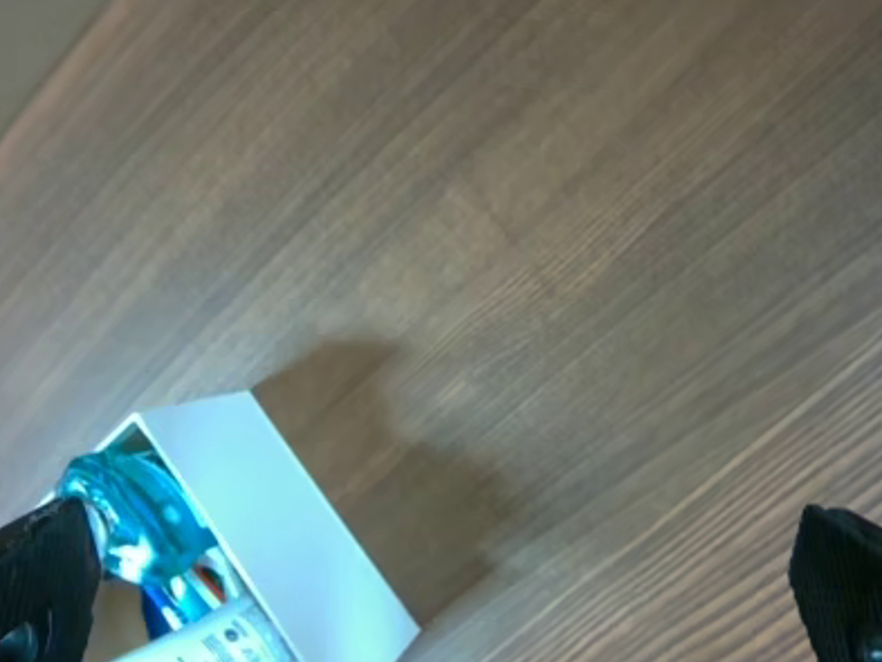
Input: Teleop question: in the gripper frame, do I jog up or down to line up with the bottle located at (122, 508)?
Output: down
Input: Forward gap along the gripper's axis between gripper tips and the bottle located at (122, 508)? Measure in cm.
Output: 19.3
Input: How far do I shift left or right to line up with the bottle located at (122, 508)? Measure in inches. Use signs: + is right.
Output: -6.4
